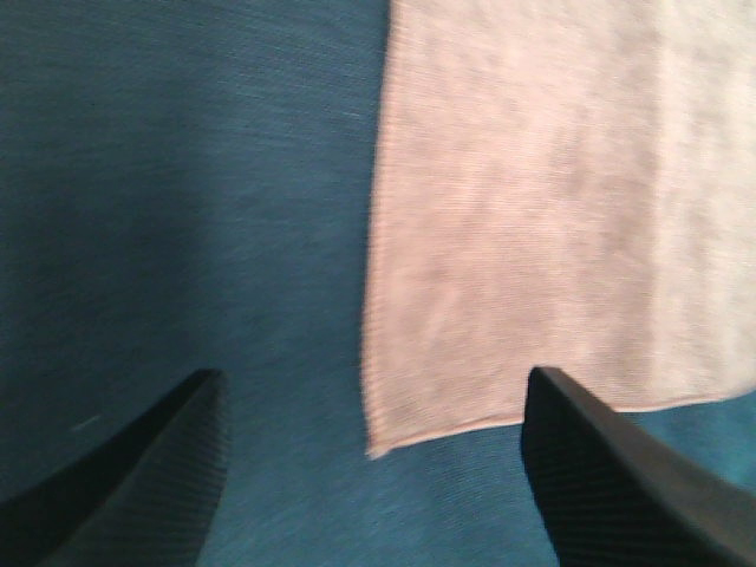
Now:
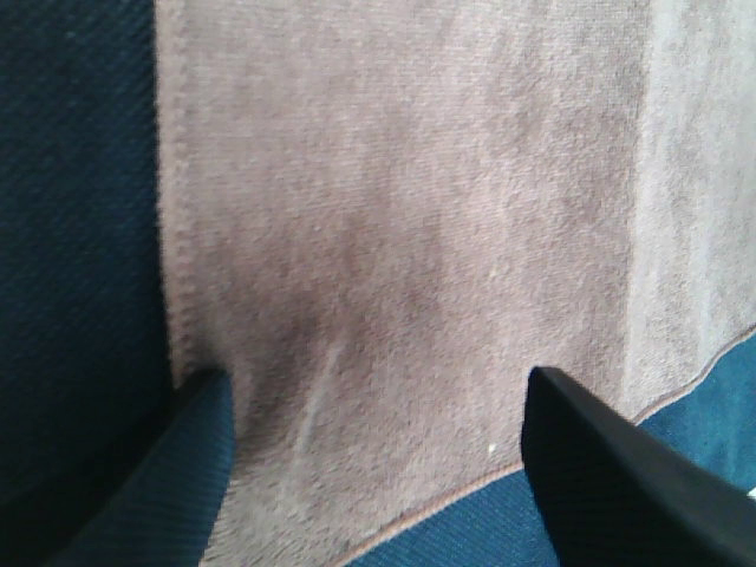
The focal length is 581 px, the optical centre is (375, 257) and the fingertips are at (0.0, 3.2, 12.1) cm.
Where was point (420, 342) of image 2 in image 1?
[504, 305]
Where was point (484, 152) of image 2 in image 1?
[547, 194]
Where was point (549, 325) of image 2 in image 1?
[594, 317]
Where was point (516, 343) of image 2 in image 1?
[570, 324]
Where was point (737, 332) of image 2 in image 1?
out of view
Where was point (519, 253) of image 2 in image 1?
[572, 263]
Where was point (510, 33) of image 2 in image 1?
[567, 128]
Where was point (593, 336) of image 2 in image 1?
[627, 331]
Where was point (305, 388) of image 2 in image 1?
[437, 309]
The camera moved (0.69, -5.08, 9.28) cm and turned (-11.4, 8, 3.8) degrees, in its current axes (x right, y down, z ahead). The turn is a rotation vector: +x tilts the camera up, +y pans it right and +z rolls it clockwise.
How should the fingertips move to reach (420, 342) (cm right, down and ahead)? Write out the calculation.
Same point in image 1: (504, 305)
Lens distortion: small
With the camera's turn undone = (504, 305) rotated by (11.4, -8, -3.8) degrees = (420, 183)
Disparity in y = 183 - 342 = -159 px
Pixels from centre = 183 - 257 = -74 px
Depth = (focal length * move down - pixels from centre * move ahead) / disparity = (581 * (-5.08) - (-74) * 9.28) / (-159) = (-2951.48 - (-686.72)) / (-159) = -2264.76 / (-159) = 14.2 cm
Right of the camera = (x - centre x) * depth / focal length = (420 - 375) * 14.2 / 581 = 1.1 cm
Down from the camera = (y - centre y) * depth / focal length = (342 - 257) * 14.2 / 581 = 2.1 cm
From the fingertips = (right, down, depth) - fingertips = (1.1, 2.1, 14.2) - (0.0, 3.2, 12.1) = (1.1, -1.1, 2.1) cm
Between the fingers? no
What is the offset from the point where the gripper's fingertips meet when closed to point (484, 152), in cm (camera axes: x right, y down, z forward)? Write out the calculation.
Same point in image 1: (547, 194)
Lens distortion: small
With the camera's turn undone = (547, 194) rotated by (11.4, -8, -3.8) degrees = (459, 68)
Disparity in y = 68 - 152 = -84 px
Pixels from centre = 68 - 257 = -189 px
Depth = (focal length * move down - pixels from centre * move ahead) / disparity = (581 * (-5.08) - (-189) * 9.28) / (-84) = (-2951.48 - (-1753.92)) / (-84) = -1197.56 / (-84) = 14.3 cm
Right of the camera = (x - centre x) * depth / focal length = (484 - 375) * 14.3 / 581 = 2.7 cm
Down from the camera = (y - centre y) * depth / focal length = (152 - 257) * 14.3 / 581 = -2.6 cm
From the fingertips = (right, down, depth) - fingertips = (2.7, -2.6, 14.3) - (0.0, 3.2, 12.1) = (2.7, -5.8, 2.2) cm
Between the fingers? no
